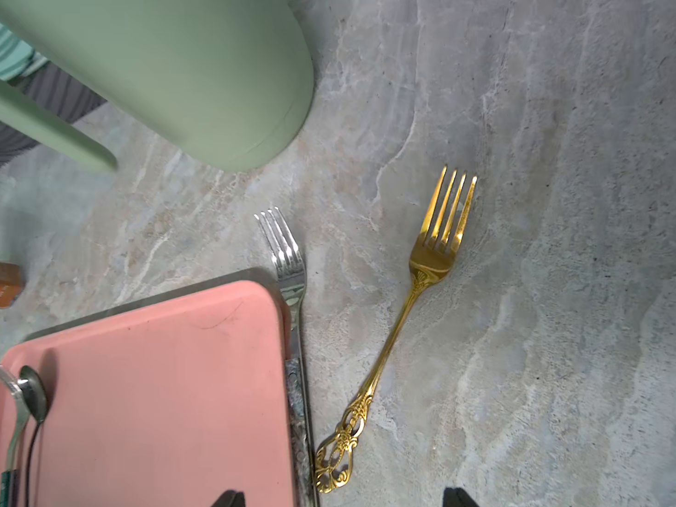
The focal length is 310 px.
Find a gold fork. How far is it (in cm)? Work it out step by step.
Pixel: (434, 252)
Edge pixels: (325, 492), (466, 176)
Apparent size = √((466 − 325)² + (492 − 176)²) = 346 px
Real size ≈ 21.1 cm
Distance = focal length × real size / apparent size = 310 × 21.1 / 346 = 18.9 cm
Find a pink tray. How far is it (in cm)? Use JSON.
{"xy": [166, 427], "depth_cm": 26.1}
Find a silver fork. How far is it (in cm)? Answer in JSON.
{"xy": [286, 256], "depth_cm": 23.1}
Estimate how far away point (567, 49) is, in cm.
17.2
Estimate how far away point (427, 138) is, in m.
0.198
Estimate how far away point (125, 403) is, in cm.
28.0
